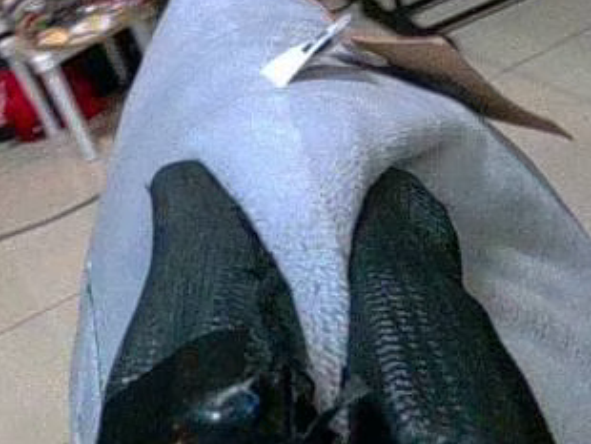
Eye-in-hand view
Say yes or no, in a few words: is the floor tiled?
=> Yes, it's tiled.
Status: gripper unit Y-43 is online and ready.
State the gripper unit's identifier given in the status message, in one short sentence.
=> The gripper unit is Y-43.
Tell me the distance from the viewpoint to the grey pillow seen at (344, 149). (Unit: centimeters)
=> 8.0 cm
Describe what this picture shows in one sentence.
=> Two dark, ridged gripper fingers press against a soft pale grey item with a white tag, above a light tiled floor.
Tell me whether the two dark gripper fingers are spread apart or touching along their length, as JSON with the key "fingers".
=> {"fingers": "spread apart"}
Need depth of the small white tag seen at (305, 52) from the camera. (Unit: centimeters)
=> 11.3 cm
